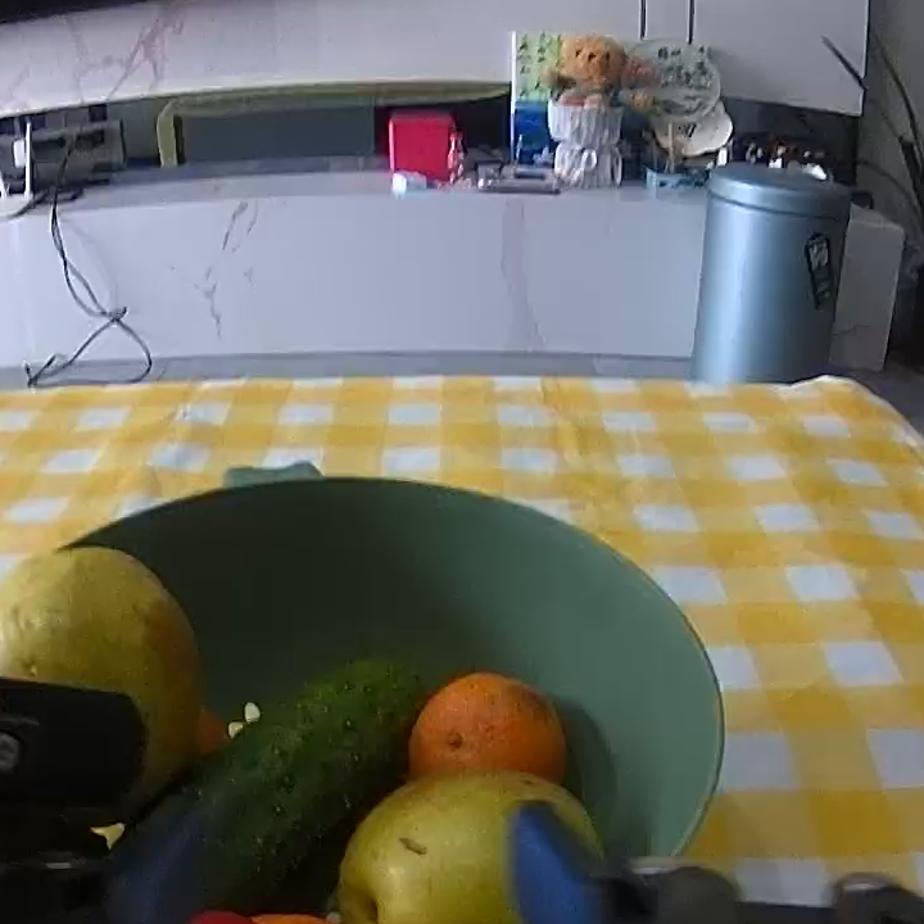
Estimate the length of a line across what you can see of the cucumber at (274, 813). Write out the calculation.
Physical size ≈ 3.5 cm
Edges: (221, 752), (310, 854)
Apparent size = √((310 − 221)² + (854 − 752)²) = 135 px
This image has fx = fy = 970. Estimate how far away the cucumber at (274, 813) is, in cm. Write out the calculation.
Distance = focal length × physical size ÷ apparent size = 970 × 3.5 ÷ 135 = 25.1 cm
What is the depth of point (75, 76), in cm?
169.1
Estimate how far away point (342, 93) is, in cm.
171.3
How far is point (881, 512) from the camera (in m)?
0.433
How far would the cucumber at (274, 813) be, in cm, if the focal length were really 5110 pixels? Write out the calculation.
Distance = focal length × physical size ÷ apparent size = 5110 × 3.5 ÷ 135 = 132.5 cm
